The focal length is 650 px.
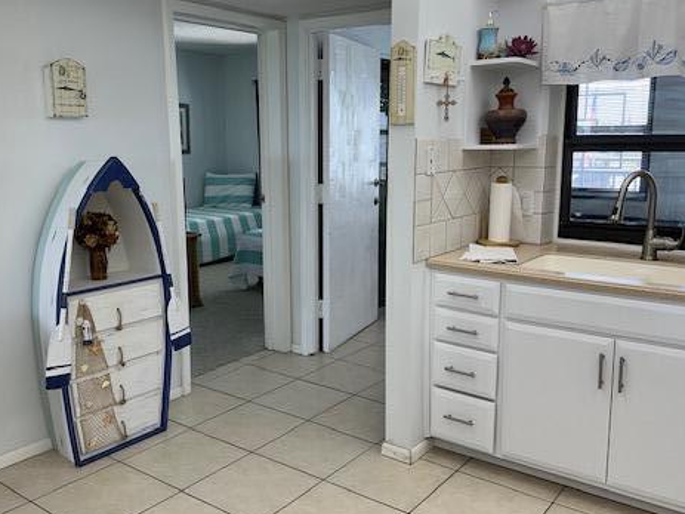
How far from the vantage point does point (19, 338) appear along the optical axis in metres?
2.80

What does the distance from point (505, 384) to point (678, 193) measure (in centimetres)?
118

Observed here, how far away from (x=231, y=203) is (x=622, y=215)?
5.56 metres

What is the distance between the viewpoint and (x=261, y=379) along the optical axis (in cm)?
384

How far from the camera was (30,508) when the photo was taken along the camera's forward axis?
248 centimetres

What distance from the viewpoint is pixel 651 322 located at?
233 centimetres

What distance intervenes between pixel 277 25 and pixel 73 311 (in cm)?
217

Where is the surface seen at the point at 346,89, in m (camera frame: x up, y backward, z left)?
(1.06, -4.13, -0.03)

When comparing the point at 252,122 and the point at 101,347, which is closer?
the point at 101,347

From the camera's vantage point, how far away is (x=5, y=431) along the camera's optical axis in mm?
2790

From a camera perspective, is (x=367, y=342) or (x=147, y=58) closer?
(x=147, y=58)

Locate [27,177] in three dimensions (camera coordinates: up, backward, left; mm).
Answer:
(342, -2742, 1347)

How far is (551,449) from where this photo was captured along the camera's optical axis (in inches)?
102

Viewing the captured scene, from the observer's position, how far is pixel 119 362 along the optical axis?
9.48ft

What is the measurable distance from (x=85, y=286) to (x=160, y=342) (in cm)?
46

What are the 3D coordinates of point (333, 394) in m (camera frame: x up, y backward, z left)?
(-0.76, -3.61, 0.05)

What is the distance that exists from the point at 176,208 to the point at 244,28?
117 centimetres

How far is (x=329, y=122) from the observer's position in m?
3.98

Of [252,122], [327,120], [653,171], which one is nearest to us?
[653,171]

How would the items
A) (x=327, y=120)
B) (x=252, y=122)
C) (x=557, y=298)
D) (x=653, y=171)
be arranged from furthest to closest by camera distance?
(x=252, y=122) → (x=327, y=120) → (x=653, y=171) → (x=557, y=298)

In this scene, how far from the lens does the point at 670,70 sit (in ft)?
8.80

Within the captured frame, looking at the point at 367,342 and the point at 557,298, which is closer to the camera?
the point at 557,298

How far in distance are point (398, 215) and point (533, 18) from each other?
3.82 ft
